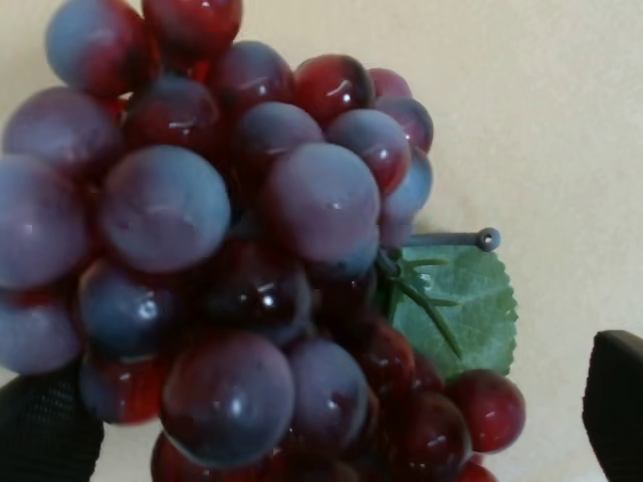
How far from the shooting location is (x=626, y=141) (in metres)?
0.18

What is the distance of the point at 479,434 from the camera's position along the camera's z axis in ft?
0.43

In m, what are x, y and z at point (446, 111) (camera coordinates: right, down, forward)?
(0.035, -0.038, 0.177)

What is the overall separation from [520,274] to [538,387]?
0.04 metres

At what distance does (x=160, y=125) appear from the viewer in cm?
10.2

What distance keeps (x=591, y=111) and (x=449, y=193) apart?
4.6cm

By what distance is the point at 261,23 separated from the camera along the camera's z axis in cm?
17.3

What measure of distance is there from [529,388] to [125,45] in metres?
0.15

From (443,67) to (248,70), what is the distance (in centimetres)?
8.1

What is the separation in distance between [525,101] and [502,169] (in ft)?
0.07

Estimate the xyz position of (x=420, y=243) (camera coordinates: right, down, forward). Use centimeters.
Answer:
(2.5, 0.0, 16.3)

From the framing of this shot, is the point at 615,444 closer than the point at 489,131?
Yes

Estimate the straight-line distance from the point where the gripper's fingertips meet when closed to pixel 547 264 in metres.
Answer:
0.09

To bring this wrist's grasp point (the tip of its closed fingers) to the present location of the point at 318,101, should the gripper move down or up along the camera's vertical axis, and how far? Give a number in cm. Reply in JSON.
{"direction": "up", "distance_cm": 5.5}

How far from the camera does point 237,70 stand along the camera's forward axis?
0.11 meters

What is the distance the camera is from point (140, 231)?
88 mm

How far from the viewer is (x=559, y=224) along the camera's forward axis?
0.18 meters

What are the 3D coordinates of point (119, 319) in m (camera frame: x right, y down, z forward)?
(-0.031, 0.012, 0.092)

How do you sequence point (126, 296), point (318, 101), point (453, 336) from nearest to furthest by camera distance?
point (126, 296)
point (318, 101)
point (453, 336)

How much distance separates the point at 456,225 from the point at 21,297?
122mm

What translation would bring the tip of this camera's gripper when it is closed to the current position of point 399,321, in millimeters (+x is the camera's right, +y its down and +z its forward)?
(16, -7, 38)

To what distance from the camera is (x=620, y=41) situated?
0.574 ft

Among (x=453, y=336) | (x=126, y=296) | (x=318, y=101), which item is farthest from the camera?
(x=453, y=336)

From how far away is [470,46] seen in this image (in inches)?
6.88

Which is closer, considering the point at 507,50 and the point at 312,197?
the point at 312,197

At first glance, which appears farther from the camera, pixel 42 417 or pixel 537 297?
pixel 537 297

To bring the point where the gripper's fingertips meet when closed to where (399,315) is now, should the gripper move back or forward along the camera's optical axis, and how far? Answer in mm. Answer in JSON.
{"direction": "forward", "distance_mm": 38}
